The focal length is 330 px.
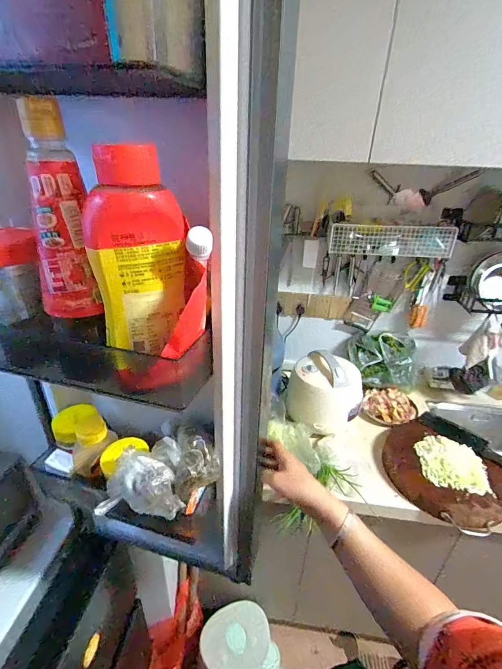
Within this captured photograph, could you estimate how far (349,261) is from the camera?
1130 mm

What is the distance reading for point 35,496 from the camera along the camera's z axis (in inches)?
26.88

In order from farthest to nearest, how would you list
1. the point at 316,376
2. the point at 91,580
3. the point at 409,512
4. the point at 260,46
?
the point at 316,376 → the point at 409,512 → the point at 91,580 → the point at 260,46

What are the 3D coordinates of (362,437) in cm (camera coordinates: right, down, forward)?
(34.4, 31.9, 101.7)

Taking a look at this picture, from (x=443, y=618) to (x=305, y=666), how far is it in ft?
3.987

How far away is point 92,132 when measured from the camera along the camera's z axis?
305 mm

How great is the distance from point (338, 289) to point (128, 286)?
98.6cm

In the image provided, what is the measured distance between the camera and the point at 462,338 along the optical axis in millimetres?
1130

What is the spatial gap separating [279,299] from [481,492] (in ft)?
2.714

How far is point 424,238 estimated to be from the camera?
974 millimetres

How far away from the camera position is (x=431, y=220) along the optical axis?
1.077m

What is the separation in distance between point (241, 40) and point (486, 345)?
1.126 meters

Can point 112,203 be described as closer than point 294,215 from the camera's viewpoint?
Yes

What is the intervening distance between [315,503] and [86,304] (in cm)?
39.4

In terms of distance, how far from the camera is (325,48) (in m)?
0.862

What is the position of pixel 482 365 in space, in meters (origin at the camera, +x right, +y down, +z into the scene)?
(0.777, 0.103, 1.107)

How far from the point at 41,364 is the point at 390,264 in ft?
3.466

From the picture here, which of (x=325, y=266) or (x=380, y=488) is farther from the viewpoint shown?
(x=325, y=266)

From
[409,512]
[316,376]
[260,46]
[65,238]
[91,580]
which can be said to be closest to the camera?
[260,46]

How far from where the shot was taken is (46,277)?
0.330 m

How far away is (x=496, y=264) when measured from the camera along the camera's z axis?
1.033m

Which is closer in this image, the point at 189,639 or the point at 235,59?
the point at 235,59

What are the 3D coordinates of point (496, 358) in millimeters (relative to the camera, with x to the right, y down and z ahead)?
(818, 81, 1097)
